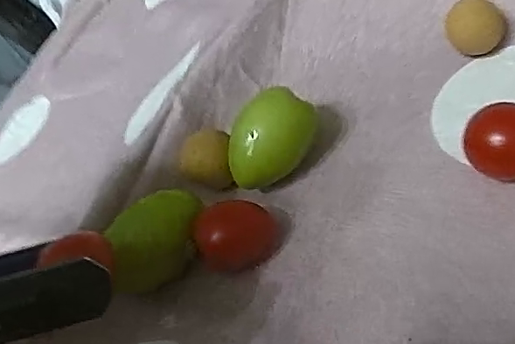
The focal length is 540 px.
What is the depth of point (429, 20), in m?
0.244
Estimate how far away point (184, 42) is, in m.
0.327
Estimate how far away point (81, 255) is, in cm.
15.7
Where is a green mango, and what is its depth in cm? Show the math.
Position in the image: (273, 129)
Opposite edges: (239, 185), (297, 96)
Span in pixels = sqrt((297 - 239)^2 + (185 - 96)^2) = 106 px
Real span: about 4.4 cm
Distance = focal length * real span / span in pixels = 540 * 4.4 / 106 = 22.4 cm
